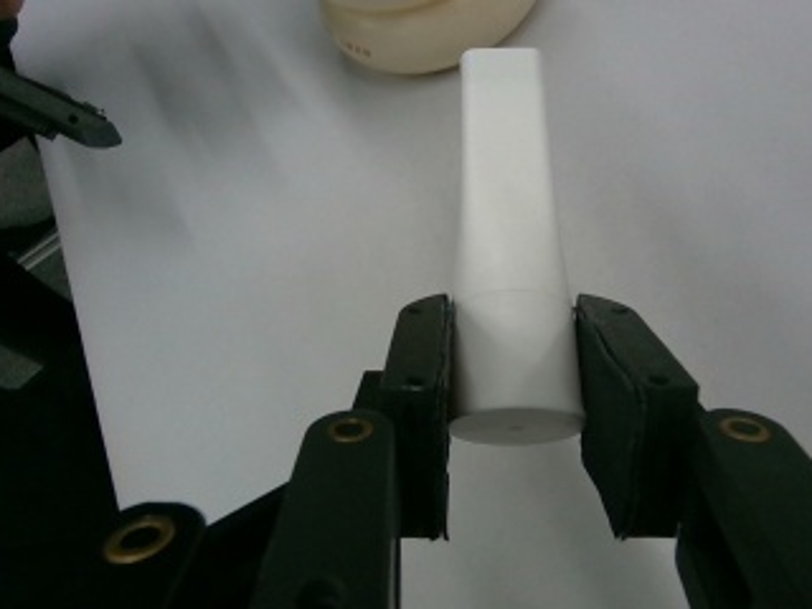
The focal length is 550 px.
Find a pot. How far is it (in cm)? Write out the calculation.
Position in the image: (427, 29)
Edge pixels: (333, 38), (506, 38)
Size in pixels = 506 - 333 = 173 px
True size ~ 7.1 cm
Distance = focal length * true size / size in pixels = 550 * 7.1 / 173 = 22.6 cm
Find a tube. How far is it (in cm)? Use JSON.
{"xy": [508, 229], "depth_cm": 9.0}
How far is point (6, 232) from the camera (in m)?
1.27
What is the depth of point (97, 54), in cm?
32.4
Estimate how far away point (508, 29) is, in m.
0.22
